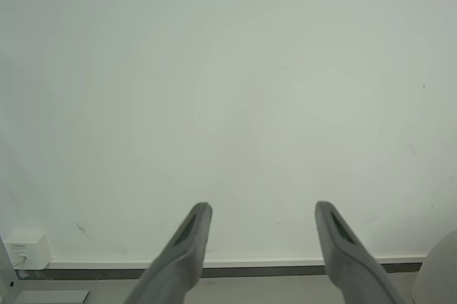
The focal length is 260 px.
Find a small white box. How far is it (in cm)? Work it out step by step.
Position in the image: (27, 245)
Endpoints: (22, 231), (34, 269)
Size in the image = sqrt((34 - 22)^2 + (269 - 231)^2) = 40 px
Physical size ≈ 10.6 cm
Distance from the camera = focal length * physical size / size in the image = 260 * 10.6 / 40 = 68.9 cm
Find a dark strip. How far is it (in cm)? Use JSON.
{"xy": [60, 274], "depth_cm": 71.9}
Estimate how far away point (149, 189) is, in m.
0.664
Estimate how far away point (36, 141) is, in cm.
58.6
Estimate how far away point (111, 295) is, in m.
0.712
